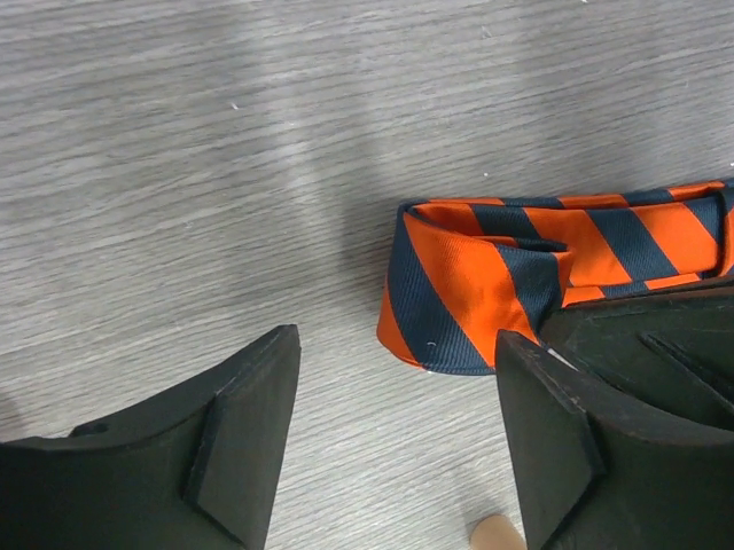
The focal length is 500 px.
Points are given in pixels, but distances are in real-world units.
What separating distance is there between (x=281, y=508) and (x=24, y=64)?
0.182 metres

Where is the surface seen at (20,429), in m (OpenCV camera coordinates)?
(-0.117, 0.052, 0.175)

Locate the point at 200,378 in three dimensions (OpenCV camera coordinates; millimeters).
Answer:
(-34, 21, 105)

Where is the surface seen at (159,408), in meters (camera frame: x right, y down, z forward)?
(-0.035, 0.023, 0.087)

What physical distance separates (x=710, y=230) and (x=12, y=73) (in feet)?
0.905

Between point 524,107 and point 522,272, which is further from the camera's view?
point 524,107

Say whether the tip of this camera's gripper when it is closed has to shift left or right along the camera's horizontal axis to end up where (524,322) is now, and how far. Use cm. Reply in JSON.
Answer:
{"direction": "right", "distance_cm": 4.8}

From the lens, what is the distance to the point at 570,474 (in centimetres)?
8.2

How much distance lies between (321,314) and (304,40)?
0.097 meters

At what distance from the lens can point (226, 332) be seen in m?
0.185

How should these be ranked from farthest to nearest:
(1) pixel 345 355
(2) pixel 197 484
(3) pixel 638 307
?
(1) pixel 345 355, (3) pixel 638 307, (2) pixel 197 484

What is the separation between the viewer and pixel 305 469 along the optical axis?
20.9cm

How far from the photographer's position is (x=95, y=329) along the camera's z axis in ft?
0.567

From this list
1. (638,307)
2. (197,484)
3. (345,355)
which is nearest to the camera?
(197,484)

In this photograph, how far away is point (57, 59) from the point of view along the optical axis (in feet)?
0.495

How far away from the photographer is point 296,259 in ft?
0.607

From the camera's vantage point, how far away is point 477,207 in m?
0.193

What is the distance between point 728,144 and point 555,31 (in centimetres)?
11.4

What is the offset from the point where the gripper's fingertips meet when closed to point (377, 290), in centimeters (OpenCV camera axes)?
(-0.3, -1.2, 4.8)

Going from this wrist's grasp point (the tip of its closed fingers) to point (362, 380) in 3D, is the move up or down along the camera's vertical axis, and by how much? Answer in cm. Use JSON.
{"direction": "down", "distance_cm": 2.5}

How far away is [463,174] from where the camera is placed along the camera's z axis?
0.194 m

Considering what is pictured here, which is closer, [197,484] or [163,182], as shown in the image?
[197,484]

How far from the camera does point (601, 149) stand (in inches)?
8.20

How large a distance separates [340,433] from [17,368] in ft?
0.381

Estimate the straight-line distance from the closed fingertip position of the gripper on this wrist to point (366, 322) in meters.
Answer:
0.051

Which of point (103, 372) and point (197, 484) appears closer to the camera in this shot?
point (197, 484)

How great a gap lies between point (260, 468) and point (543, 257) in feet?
0.369
